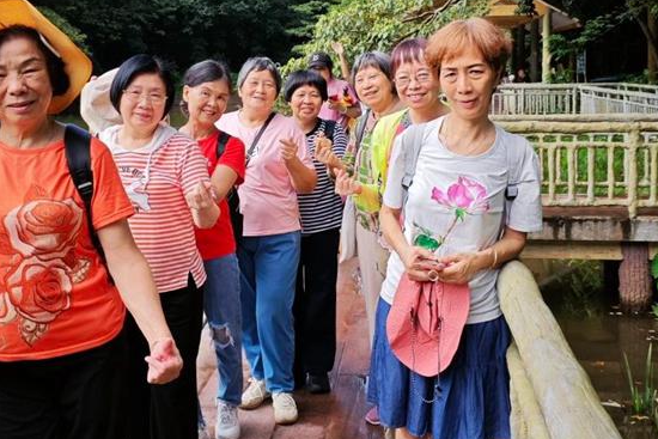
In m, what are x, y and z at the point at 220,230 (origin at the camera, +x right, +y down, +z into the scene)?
(-0.39, 0.04, 2.74)

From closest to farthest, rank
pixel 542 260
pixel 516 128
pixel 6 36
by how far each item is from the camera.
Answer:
pixel 6 36 < pixel 516 128 < pixel 542 260

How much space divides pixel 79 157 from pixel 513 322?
104 centimetres

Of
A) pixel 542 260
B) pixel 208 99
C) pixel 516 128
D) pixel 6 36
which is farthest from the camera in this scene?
pixel 542 260

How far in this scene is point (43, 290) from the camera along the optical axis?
5.33 ft

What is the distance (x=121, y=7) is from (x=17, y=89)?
28752mm

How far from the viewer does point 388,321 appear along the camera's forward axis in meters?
2.06

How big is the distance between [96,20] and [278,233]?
26232mm

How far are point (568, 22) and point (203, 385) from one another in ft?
51.0

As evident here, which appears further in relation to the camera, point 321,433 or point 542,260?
point 542,260

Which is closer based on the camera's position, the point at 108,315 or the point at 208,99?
the point at 108,315

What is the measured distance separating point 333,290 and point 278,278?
44cm

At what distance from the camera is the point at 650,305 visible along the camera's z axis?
6.93 m

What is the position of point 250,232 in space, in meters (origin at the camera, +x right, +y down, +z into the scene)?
(-0.32, 0.05, 3.16)

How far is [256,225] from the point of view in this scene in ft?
10.3

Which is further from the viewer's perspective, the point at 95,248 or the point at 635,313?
the point at 635,313

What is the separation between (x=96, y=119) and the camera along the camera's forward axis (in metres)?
2.68

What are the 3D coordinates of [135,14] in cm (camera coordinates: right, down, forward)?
(-732, -775, 2862)

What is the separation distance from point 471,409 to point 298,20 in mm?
31775

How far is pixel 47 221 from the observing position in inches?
63.1

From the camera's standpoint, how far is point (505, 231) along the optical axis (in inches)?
78.8

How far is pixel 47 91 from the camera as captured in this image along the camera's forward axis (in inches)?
67.1

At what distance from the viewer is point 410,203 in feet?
6.60
